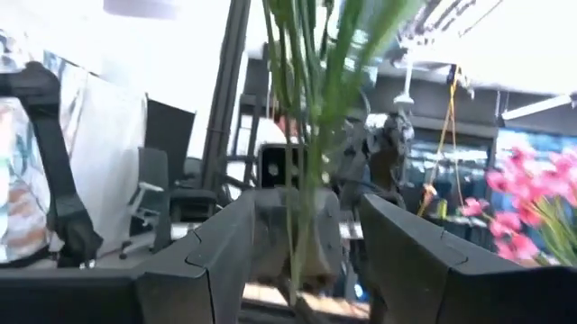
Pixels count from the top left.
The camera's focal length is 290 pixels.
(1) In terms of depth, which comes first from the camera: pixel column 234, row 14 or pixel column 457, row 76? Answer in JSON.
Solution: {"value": "pixel column 234, row 14"}
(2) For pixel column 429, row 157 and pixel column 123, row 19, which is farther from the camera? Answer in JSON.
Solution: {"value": "pixel column 429, row 157"}
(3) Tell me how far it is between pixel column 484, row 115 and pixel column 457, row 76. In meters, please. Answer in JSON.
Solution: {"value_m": 0.74}
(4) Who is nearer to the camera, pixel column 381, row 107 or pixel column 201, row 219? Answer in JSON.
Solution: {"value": "pixel column 201, row 219"}
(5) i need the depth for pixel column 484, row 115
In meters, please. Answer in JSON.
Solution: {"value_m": 4.25}
